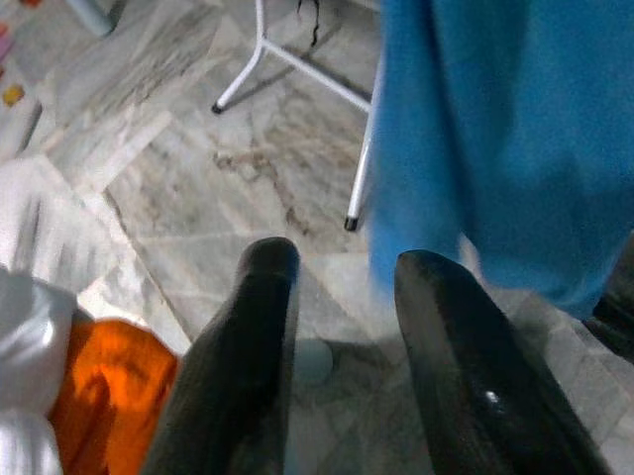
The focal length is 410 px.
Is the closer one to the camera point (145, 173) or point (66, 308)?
point (66, 308)

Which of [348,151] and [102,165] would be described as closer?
[348,151]

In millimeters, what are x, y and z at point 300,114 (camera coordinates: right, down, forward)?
(-49, -311, 1024)

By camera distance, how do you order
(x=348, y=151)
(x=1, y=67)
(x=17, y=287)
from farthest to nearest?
(x=1, y=67), (x=348, y=151), (x=17, y=287)

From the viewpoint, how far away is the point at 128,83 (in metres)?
1.257

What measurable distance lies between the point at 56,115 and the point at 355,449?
133.7 centimetres

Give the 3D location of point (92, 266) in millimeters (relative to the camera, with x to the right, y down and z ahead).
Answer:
(-594, 82, 1042)

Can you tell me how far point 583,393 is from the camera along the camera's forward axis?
0.671 metres

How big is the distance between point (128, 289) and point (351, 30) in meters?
0.890

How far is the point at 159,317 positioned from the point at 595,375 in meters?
0.882

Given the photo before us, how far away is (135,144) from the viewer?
1152mm

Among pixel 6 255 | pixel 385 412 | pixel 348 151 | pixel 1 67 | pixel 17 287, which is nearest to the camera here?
pixel 17 287

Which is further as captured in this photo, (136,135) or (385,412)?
(136,135)

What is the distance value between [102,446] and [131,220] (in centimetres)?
92.2

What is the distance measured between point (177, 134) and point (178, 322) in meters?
0.532

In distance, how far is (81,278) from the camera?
3.407ft

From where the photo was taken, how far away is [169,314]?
0.926 meters

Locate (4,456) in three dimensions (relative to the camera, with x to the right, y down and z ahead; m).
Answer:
(-0.156, 0.109, 0.198)

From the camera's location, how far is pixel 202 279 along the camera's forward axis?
93.3 cm

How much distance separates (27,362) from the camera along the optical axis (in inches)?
9.74

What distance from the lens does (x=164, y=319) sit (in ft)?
3.039

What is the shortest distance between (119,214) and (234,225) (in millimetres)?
358

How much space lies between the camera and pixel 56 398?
248mm
